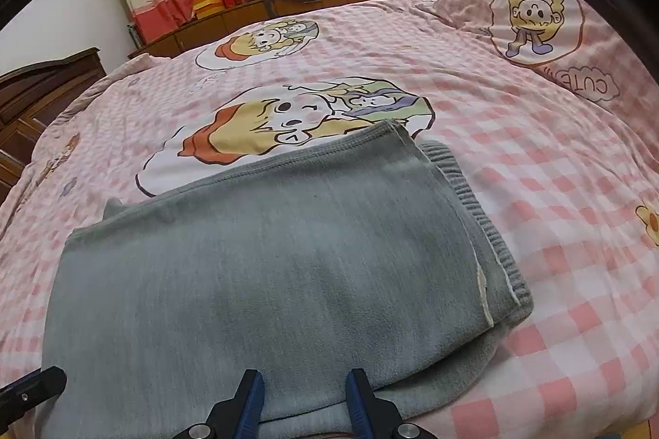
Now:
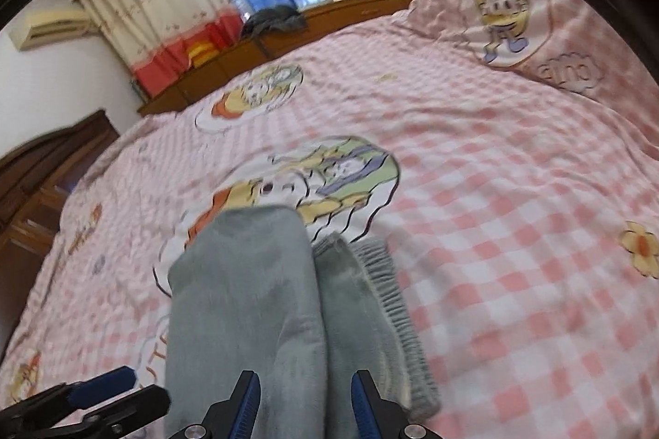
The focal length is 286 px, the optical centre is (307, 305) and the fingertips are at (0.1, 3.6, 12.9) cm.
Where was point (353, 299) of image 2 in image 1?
[424, 187]
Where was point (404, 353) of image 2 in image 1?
[494, 247]
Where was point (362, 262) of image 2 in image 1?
[427, 156]
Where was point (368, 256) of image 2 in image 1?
[432, 153]
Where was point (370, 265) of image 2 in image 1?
[437, 161]
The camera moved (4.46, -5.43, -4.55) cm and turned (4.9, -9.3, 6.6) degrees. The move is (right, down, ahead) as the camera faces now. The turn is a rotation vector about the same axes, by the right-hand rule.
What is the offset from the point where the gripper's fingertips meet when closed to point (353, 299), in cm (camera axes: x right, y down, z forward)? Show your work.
In image 1: (424, 187)
Lens distortion: too large to triangulate
Depth by eye ~ 16.9 cm
Right of the camera = (x - centre x) * depth / focal length = (353 - 307) * 16.9 / 286 = 2.7 cm
Down from the camera = (y - centre y) * depth / focal length = (299 - 305) * 16.9 / 286 = -0.4 cm
From the fingertips = (right, down, depth) - fingertips = (2.7, -0.4, 16.9) - (0.1, 3.6, 12.9) = (2.6, -4.0, 4.0) cm
Between the fingers? no
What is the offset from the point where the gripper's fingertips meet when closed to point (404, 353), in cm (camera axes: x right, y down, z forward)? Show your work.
In image 1: (494, 247)
Lens distortion: too large to triangulate
Depth by eye ~ 13.7 cm
Right of the camera ~ 4.9 cm
Down from the camera ~ 2.4 cm
From the fingertips = (right, down, depth) - fingertips = (4.9, 2.4, 13.7) - (0.1, 3.6, 12.9) = (4.8, -1.2, 0.8) cm
Between the fingers? maybe
